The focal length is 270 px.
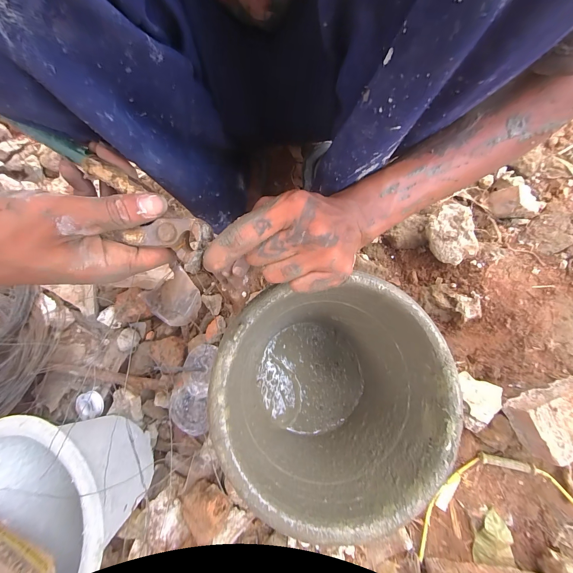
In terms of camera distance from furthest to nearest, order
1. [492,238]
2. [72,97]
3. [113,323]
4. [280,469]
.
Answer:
[113,323], [492,238], [280,469], [72,97]

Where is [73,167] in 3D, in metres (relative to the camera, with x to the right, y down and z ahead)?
(-0.157, -0.088, 0.200)

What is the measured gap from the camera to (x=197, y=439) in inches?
19.13

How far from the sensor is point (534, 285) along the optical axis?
44.6 centimetres

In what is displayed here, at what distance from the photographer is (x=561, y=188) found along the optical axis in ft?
1.445

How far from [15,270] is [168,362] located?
38.3 cm

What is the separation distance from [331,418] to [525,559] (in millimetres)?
339

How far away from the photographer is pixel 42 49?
0.410ft

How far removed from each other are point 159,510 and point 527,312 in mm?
698

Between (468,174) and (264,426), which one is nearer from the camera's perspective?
(468,174)

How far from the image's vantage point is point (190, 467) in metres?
0.457

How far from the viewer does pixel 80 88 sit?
5.76 inches

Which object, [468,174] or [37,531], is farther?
[37,531]

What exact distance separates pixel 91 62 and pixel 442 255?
47.7 centimetres

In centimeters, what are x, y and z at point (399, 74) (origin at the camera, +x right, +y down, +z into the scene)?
(6.4, -11.9, 15.1)

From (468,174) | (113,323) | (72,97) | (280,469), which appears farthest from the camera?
(113,323)

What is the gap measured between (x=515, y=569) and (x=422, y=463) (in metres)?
0.296

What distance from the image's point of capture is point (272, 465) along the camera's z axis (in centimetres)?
32.8

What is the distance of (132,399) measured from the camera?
48.8cm

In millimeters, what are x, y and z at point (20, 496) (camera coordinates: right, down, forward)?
(-413, 327, 419)

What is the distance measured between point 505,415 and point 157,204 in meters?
0.568

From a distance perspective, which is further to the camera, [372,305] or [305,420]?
[305,420]

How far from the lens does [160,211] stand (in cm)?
18.9
